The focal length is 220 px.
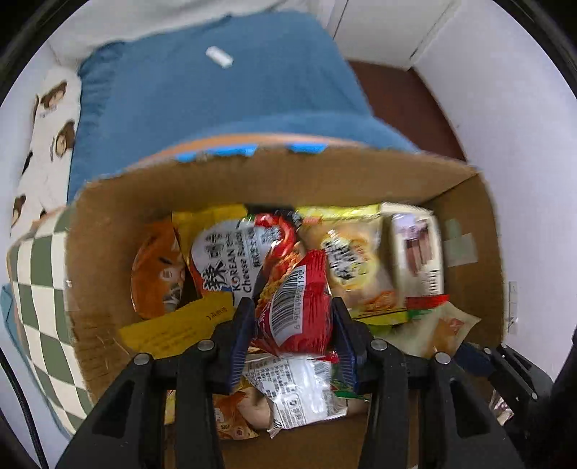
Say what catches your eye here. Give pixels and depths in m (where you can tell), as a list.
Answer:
- barcode (296, 306): 0.103 m
- cardboard box (108, 252): 0.123 m
- Korean cheese noodle packet (230, 252): 0.169 m
- wafer box (418, 252): 0.190 m
- bear-print cloth (50, 137)
- yellow-green bun packet (346, 252): 0.179 m

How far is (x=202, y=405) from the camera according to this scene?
4.7cm

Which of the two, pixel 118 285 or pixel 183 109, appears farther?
pixel 183 109

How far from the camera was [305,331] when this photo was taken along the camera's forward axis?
95mm

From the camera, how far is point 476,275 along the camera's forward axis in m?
0.16

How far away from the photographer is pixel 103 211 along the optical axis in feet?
0.37

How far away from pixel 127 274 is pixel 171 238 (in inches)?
1.95

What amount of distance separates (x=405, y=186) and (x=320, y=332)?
14.3 cm

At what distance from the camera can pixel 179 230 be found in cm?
16.7

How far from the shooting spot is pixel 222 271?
0.537ft

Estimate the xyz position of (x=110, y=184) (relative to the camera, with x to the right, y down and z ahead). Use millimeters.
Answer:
(-111, -37, 101)

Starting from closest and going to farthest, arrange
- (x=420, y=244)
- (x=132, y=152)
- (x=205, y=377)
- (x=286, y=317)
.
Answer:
(x=205, y=377), (x=286, y=317), (x=420, y=244), (x=132, y=152)

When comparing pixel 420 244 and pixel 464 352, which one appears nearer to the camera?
pixel 464 352

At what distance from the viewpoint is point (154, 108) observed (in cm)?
51.5

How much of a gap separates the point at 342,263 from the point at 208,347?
0.413 feet

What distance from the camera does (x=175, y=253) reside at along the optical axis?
0.520 feet

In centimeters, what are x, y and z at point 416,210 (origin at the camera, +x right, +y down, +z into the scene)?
(12.5, -3.3, 19.4)

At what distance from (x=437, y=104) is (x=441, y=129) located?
0.23 meters
